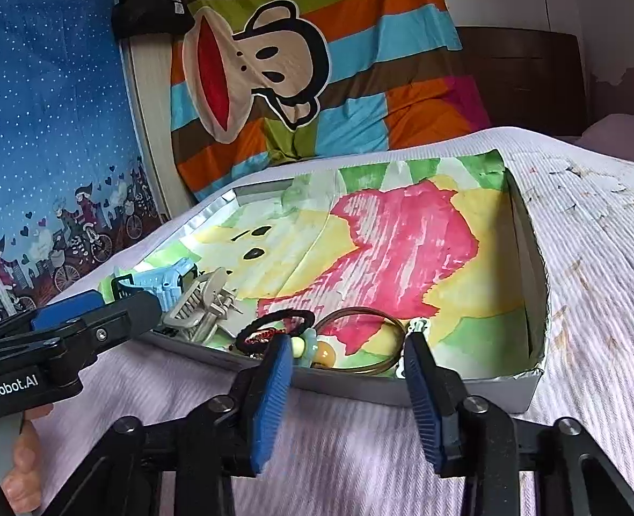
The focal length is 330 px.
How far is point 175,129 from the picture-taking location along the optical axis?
51.58 inches

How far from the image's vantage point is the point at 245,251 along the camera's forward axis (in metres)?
0.341

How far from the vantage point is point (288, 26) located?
124.7 cm

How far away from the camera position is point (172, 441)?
6.8cm

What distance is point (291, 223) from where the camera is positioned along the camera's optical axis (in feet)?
1.192

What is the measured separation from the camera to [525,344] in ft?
0.487

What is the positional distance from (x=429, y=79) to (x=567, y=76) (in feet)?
2.378

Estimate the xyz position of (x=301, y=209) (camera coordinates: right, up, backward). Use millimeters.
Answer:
(-18, 55, -376)

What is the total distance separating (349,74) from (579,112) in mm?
1110

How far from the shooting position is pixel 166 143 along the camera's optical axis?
130.0 cm

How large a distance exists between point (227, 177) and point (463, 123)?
3.110 ft

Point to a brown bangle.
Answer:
(369, 339)

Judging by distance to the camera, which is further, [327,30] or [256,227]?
[327,30]

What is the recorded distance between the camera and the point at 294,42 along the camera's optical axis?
1262 millimetres

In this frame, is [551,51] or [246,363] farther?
[551,51]

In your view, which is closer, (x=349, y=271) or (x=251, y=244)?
(x=349, y=271)

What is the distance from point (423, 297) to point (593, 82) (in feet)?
5.429

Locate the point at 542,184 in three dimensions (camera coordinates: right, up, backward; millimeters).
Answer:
(232, 77, -278)
